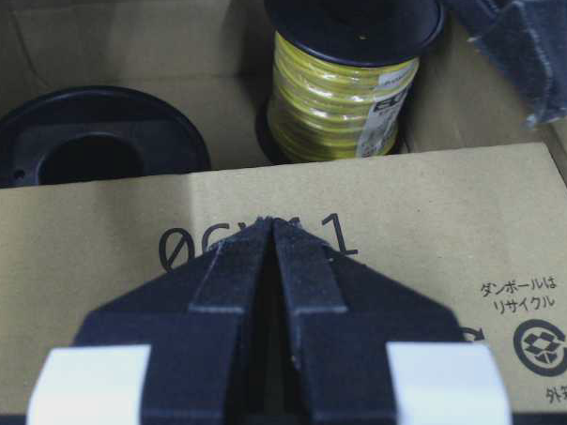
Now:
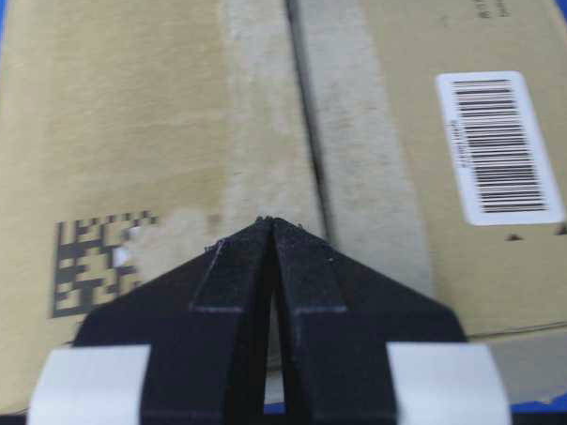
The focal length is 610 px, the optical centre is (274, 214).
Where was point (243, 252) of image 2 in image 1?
on the gripper
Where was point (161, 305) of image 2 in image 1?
on the gripper
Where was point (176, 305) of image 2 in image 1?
on the gripper
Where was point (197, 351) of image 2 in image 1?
on the gripper
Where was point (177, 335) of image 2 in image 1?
on the gripper
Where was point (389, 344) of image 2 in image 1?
on the gripper
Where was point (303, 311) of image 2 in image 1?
on the gripper
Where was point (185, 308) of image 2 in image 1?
on the gripper
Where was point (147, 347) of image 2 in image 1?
on the gripper
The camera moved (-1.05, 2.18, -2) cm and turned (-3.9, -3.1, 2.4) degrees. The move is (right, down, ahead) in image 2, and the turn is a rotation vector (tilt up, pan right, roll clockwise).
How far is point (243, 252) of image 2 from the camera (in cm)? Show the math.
Same point in image 1: it moves with the camera, so can't triangulate
Depth ≈ 12.8 cm
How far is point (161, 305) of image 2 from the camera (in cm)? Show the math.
Same point in image 1: it moves with the camera, so can't triangulate
Depth ≈ 9.9 cm
